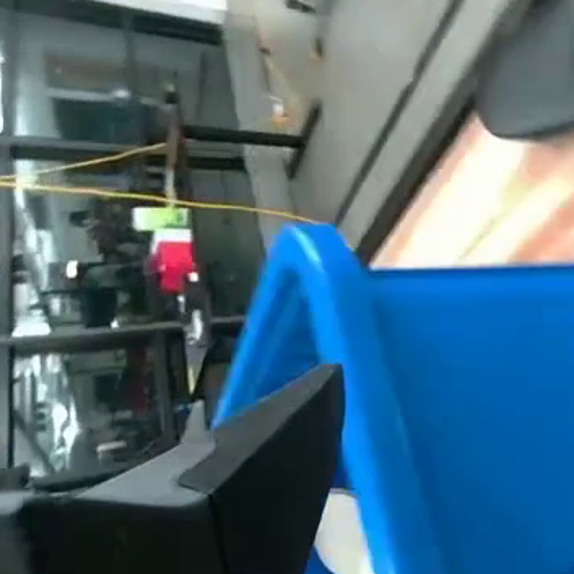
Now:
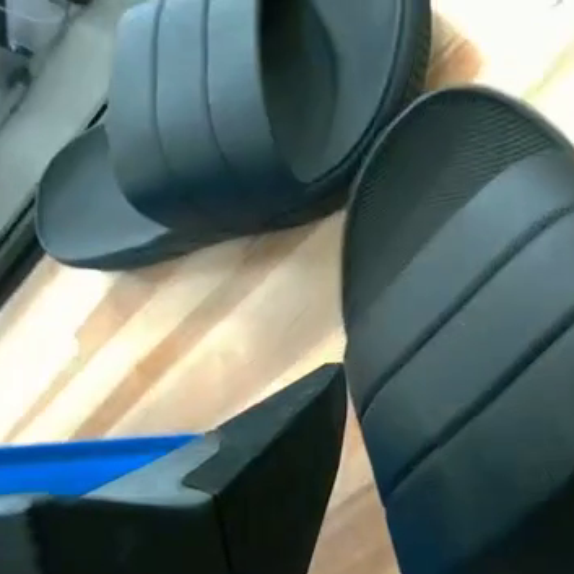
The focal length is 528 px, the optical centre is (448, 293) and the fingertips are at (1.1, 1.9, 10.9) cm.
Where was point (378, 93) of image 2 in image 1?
out of view
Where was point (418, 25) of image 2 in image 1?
out of view
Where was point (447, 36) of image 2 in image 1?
out of view
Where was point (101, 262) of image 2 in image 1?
[530, 134]
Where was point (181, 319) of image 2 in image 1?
out of view
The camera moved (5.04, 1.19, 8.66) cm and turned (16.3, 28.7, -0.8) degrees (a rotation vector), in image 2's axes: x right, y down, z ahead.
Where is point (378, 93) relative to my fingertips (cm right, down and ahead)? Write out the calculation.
In image 1: out of view, so can't triangulate
Depth ≈ 19.2 cm
Right of the camera = (x - centre x) * depth / focal length = (378 - 448) * 19.2 / 528 = -2.5 cm
Down from the camera = (y - centre y) * depth / focal length = (93 - 293) * 19.2 / 528 = -7.3 cm
Offset = (right, down, depth) - fingertips = (-2.5, -7.3, 19.2) - (1.1, 1.9, 10.9) = (-3.6, -9.2, 8.3) cm
Would closing now pinch that exact spot? no
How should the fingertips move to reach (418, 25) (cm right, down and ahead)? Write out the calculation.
In image 1: out of view, so can't triangulate
Depth ≈ 18.9 cm
Right of the camera = (x - centre x) * depth / focal length = (418 - 448) * 18.9 / 528 = -1.1 cm
Down from the camera = (y - centre y) * depth / focal length = (25 - 293) * 18.9 / 528 = -9.6 cm
Offset = (right, down, depth) - fingertips = (-1.1, -9.6, 18.9) - (1.1, 1.9, 10.9) = (-2.2, -11.5, 8.0) cm
Would closing now pinch that exact spot? no
